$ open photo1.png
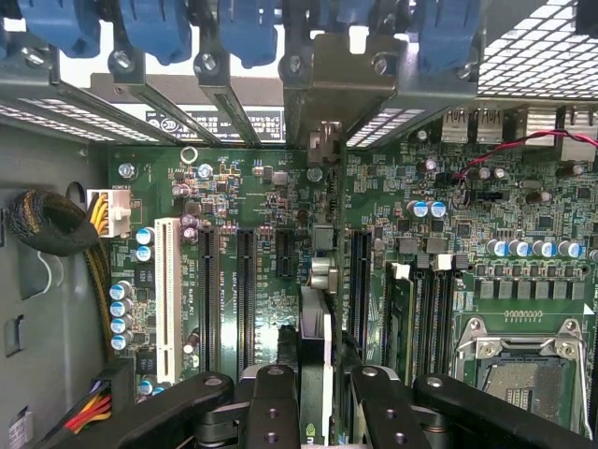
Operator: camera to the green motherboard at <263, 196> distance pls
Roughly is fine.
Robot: 20 cm.
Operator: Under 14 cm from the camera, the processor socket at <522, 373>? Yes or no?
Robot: No.
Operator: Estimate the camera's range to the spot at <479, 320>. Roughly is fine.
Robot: 21 cm.
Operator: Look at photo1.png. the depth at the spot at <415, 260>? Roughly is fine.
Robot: 19 cm.
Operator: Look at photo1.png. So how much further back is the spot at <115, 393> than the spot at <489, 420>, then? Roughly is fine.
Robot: 10 cm.
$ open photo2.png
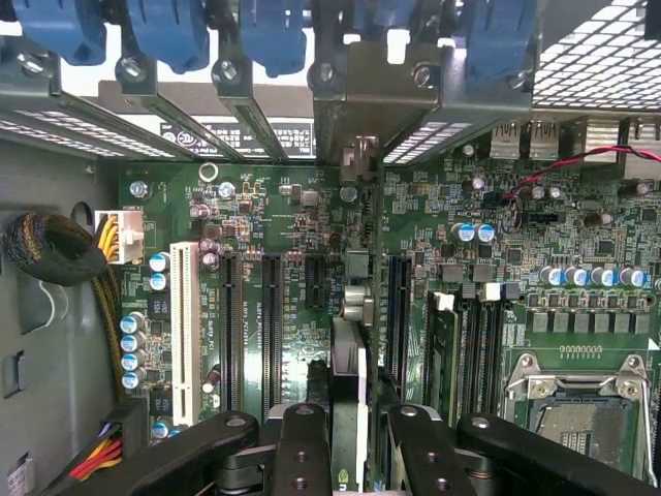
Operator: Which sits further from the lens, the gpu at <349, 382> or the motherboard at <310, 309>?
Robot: The motherboard.
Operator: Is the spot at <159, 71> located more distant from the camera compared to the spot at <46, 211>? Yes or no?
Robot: No.
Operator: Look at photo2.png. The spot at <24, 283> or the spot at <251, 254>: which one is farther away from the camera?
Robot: The spot at <251, 254>.
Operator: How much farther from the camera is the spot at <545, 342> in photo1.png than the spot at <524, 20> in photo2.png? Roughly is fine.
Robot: 14 cm.
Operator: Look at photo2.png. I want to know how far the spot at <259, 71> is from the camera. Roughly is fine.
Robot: 8 cm.
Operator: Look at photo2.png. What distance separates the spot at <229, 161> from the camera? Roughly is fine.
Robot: 19 cm.
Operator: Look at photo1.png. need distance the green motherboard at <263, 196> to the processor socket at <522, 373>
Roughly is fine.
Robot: 18 cm.
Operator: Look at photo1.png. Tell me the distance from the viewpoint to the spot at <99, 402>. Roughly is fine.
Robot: 18 cm.
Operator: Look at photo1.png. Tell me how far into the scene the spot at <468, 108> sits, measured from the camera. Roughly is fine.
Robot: 17 cm.
